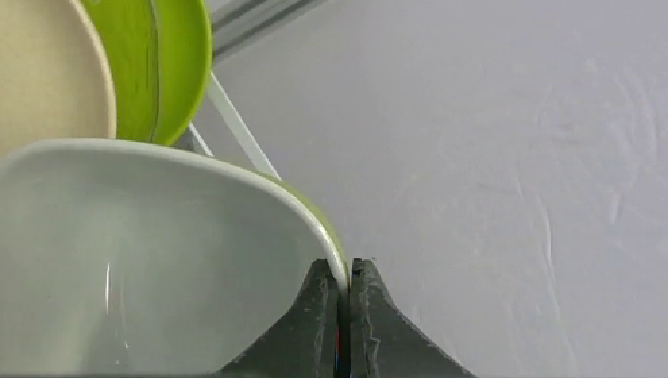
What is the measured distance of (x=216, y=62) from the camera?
21.79 inches

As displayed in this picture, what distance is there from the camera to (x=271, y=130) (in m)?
0.51

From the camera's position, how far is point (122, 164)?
14.9 centimetres

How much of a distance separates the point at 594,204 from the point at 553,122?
6.1cm

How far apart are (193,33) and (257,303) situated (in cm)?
19.0

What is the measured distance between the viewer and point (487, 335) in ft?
1.25

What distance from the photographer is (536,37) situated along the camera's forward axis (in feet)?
1.32

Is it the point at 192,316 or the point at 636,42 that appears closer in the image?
the point at 192,316

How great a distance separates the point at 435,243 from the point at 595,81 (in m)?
0.15

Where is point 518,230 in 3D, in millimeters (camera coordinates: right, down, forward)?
(123, 27, 384)

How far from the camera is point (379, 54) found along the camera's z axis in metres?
0.47

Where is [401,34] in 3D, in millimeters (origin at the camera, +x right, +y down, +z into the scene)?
(53, -121, 459)

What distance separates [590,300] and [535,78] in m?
0.15

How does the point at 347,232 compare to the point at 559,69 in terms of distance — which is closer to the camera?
the point at 559,69

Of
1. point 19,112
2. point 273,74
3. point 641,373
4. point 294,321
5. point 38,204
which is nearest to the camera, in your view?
point 294,321

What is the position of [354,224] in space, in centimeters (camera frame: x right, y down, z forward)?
(1.6, 2.8, 45.0)

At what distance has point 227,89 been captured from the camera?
1.785ft

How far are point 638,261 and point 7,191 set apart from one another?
33.1cm

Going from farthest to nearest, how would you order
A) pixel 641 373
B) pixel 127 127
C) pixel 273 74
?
pixel 273 74 > pixel 641 373 > pixel 127 127

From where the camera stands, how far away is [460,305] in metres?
0.39

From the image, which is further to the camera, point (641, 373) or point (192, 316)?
point (641, 373)

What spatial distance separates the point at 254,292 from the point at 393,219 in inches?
11.20

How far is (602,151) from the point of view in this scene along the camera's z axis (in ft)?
1.20
